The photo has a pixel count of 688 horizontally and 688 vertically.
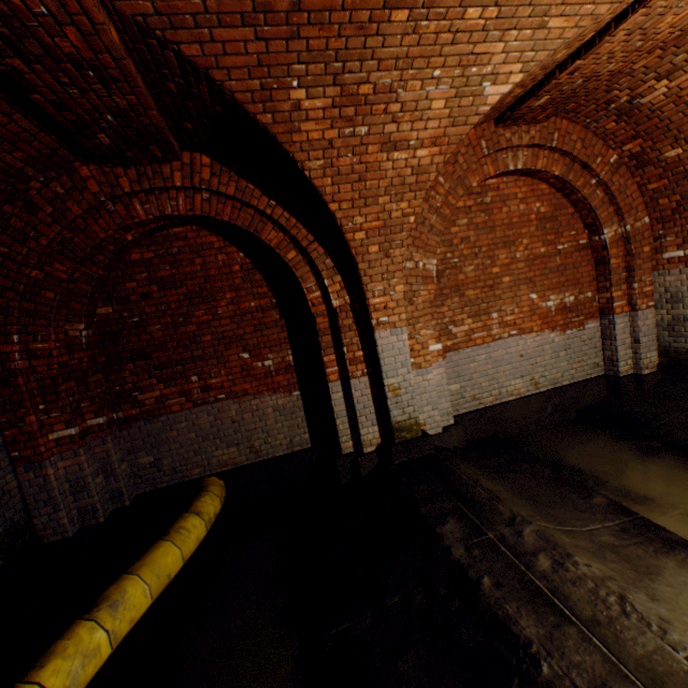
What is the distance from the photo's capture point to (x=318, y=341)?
4.89 meters

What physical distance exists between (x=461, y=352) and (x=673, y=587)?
11.5 feet

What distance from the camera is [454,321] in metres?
5.52

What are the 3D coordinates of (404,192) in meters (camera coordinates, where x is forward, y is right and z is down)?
(4.06, 0.72, -1.78)

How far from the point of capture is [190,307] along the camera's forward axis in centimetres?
495

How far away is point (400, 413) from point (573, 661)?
2.94m

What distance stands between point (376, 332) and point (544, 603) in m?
3.07

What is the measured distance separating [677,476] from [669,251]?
3523 mm

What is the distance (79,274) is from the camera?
427 cm

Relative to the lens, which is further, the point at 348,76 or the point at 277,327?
the point at 277,327

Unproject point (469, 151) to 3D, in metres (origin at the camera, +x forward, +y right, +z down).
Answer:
(4.82, 1.76, -2.71)

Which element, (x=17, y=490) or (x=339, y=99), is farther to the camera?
(x=17, y=490)

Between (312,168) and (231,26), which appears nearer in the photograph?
(231,26)

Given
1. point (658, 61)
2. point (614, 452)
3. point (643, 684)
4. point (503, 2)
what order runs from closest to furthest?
point (643, 684) < point (503, 2) < point (658, 61) < point (614, 452)

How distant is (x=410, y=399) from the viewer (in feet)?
15.6

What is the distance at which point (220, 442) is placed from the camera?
5.21 m

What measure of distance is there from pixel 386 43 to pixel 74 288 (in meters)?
4.40

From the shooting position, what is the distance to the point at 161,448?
5035 millimetres

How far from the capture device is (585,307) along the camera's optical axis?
6.04 metres

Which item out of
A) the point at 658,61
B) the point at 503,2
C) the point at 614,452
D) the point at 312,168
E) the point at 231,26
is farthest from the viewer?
the point at 614,452

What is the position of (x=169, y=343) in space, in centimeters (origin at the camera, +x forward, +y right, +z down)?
(493, -250, -1)

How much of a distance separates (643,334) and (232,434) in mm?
6941

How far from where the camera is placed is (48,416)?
165 inches
